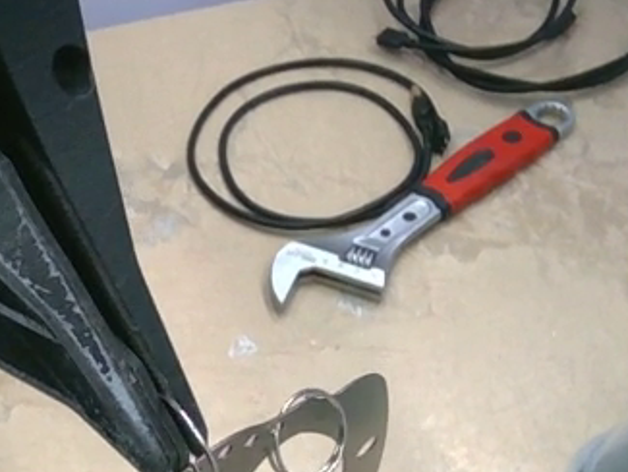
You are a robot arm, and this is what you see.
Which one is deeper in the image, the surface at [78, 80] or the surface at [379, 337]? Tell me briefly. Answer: The surface at [379, 337].
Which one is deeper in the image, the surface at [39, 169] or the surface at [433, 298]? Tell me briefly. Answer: The surface at [433, 298] is farther.
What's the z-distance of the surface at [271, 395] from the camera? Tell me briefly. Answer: 473 mm.
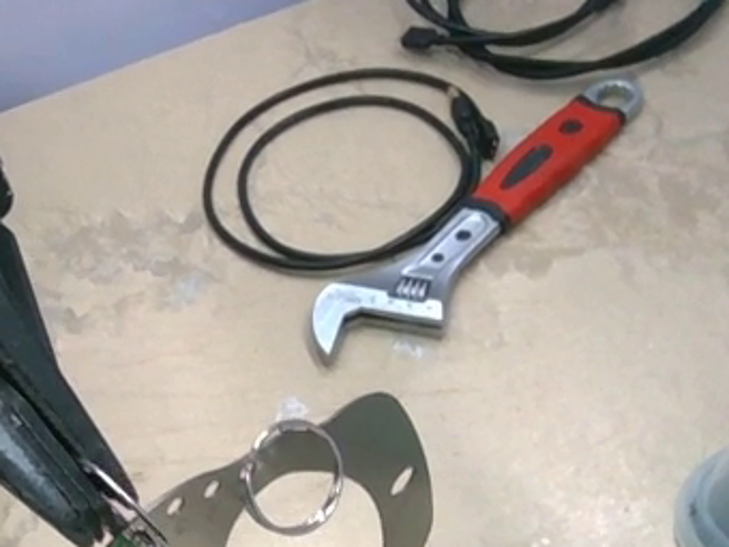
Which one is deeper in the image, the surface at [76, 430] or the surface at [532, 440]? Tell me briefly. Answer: The surface at [532, 440].
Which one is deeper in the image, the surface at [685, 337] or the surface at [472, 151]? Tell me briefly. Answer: The surface at [472, 151] is farther.
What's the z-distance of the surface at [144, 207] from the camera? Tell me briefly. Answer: 591 mm.
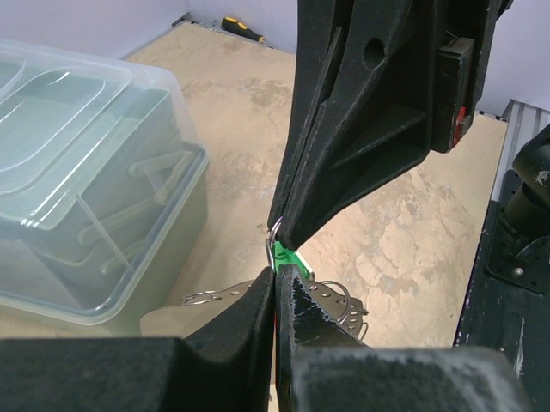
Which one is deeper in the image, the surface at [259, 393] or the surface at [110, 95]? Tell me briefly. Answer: The surface at [110, 95].
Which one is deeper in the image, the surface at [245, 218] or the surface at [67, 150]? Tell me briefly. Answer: The surface at [245, 218] is farther.
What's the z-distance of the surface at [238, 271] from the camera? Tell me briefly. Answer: 444 mm.
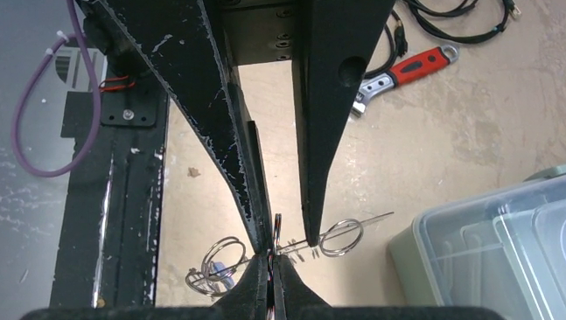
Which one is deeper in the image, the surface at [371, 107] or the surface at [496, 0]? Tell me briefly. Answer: The surface at [496, 0].
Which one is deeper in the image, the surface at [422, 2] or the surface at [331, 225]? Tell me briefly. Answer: The surface at [422, 2] is farther.
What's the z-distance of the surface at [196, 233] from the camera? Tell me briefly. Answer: 465 mm.
